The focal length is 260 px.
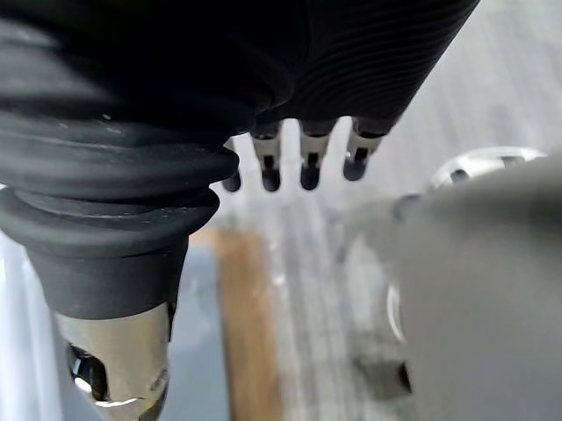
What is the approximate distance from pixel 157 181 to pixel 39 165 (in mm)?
18

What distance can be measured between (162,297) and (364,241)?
1.783 ft

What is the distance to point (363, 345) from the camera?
554mm

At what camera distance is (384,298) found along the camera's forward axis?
21.38 inches

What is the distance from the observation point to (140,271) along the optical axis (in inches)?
2.26

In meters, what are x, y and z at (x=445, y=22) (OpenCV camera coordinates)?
(0.042, -0.048, 0.063)

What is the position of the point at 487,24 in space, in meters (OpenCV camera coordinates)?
(0.416, -0.383, 0.501)

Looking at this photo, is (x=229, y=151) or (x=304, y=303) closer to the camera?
(x=229, y=151)

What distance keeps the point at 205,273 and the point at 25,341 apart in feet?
0.82

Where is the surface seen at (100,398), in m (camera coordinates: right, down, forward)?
(-0.045, 0.046, 0.069)

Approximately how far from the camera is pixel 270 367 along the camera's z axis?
1.905 ft

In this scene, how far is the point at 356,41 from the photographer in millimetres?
66

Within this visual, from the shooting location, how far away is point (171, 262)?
2.49 inches

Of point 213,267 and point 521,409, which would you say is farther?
point 213,267

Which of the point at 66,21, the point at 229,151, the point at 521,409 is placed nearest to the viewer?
the point at 66,21

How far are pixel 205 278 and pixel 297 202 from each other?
0.30 meters

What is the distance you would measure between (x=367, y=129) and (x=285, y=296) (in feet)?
1.79

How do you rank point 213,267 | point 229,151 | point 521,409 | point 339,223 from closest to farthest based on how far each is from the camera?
point 229,151 < point 521,409 < point 213,267 < point 339,223

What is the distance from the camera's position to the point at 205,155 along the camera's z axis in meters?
0.05

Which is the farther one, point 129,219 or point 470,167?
point 470,167

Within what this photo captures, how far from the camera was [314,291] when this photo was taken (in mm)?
598

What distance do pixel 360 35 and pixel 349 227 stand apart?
533 millimetres

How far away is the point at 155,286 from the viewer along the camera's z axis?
62 mm
